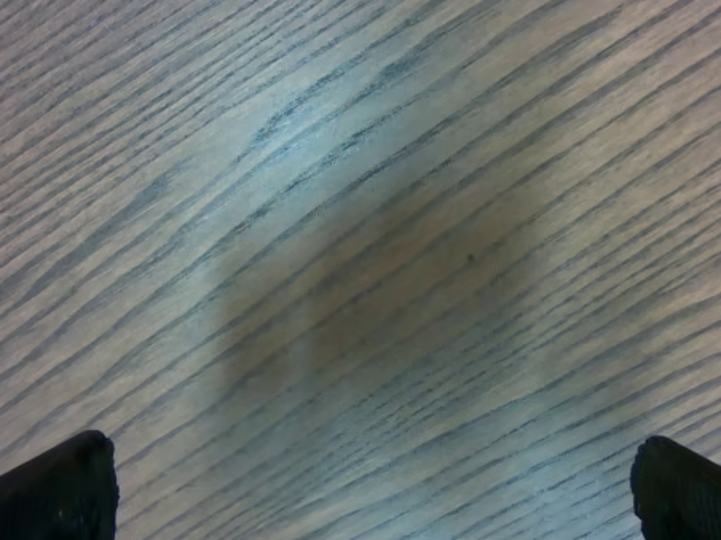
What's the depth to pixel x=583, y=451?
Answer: About 0.175 m.
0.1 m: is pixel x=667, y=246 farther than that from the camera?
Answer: Yep.
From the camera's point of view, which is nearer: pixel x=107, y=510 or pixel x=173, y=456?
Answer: Pixel x=107, y=510.
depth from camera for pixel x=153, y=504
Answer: About 0.184 m.
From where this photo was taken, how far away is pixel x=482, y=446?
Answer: About 0.176 m.
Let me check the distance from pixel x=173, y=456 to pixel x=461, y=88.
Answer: About 0.156 m.
